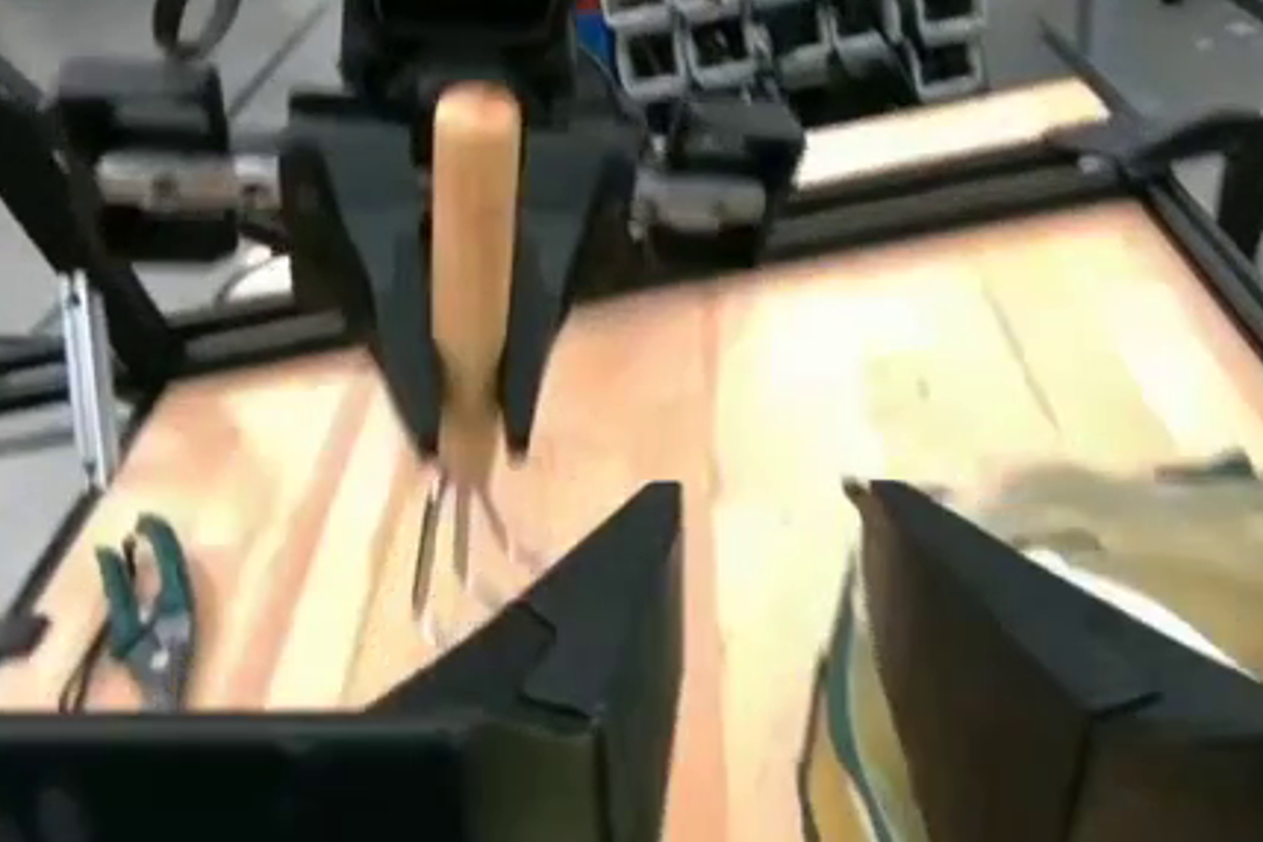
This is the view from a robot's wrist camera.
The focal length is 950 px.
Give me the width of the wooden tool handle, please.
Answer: 1.6 cm
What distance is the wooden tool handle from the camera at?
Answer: 17.4 cm
